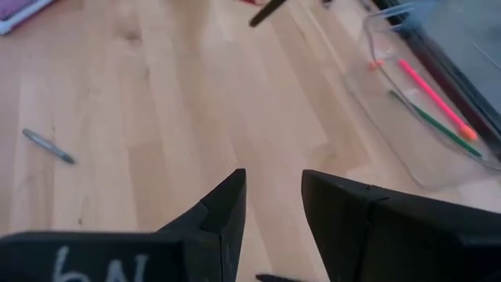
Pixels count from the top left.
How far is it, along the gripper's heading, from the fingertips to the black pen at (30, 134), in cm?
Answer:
23.2cm
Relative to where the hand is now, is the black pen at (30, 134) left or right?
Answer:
left
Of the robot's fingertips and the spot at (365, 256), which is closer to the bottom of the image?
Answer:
the spot at (365, 256)
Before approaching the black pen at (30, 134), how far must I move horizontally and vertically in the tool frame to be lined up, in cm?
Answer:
left 31.1cm, then down 5.9cm
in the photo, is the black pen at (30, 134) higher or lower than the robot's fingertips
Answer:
higher
